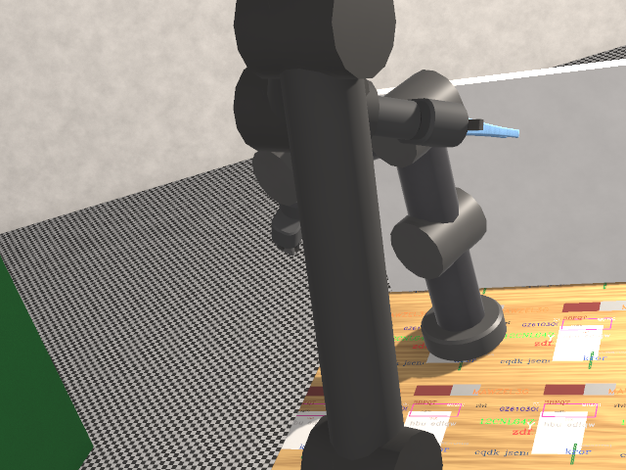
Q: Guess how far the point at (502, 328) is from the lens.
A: 1.55 meters
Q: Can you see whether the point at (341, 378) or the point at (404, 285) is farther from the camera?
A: the point at (404, 285)
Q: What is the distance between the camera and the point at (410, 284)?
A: 1.93 meters
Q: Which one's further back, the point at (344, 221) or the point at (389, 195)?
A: the point at (389, 195)
